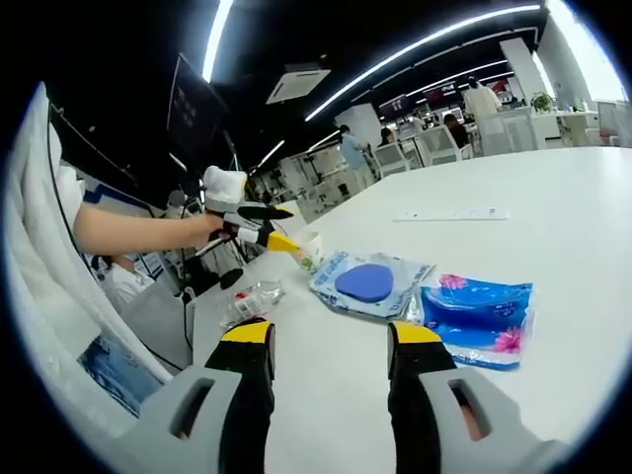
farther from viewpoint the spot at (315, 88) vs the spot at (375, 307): the spot at (315, 88)
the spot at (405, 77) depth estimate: 4280 mm
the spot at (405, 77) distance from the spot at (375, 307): 6270 mm
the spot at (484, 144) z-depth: 1072 mm
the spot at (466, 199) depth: 424 mm
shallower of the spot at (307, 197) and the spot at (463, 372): the spot at (463, 372)
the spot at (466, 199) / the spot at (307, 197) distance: 4689 mm
